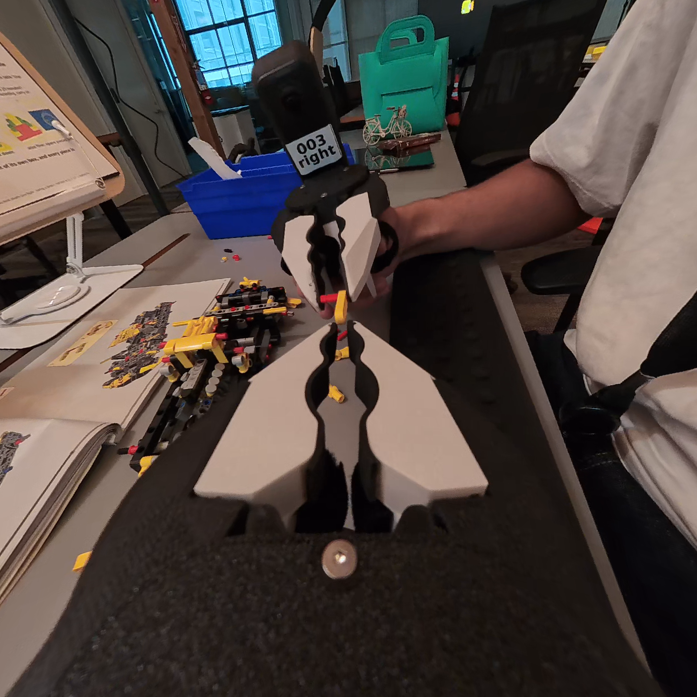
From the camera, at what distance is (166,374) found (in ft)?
0.817

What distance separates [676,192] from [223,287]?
455mm

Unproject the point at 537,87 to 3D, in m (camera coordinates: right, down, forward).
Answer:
(0.588, -0.810, 0.945)

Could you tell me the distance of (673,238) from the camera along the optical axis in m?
0.188

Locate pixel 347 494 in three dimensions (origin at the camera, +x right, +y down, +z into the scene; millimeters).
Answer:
(-1, 97, 196)

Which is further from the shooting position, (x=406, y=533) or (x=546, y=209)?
(x=546, y=209)

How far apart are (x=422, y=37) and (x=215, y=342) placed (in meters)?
1.460

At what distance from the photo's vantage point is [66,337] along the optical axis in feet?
1.258

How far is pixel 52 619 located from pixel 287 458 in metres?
0.218

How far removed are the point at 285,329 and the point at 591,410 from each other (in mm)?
281

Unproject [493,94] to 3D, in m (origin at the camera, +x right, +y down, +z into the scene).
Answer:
(0.515, -0.902, 1.080)

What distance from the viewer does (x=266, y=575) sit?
0.154 ft

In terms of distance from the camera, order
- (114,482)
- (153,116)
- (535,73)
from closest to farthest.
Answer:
(114,482) < (535,73) < (153,116)

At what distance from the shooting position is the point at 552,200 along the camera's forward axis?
29.9 centimetres

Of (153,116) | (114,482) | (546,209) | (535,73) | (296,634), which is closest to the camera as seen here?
(296,634)

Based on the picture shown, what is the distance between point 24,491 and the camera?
0.691 ft

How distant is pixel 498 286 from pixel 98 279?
2.059 feet

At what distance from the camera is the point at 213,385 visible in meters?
0.233

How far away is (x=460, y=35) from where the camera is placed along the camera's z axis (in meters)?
4.415

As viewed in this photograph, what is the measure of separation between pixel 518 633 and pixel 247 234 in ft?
2.084

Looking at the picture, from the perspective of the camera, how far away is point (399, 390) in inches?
3.61

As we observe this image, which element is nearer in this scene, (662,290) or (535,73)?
(662,290)

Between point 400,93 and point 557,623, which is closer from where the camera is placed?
point 557,623
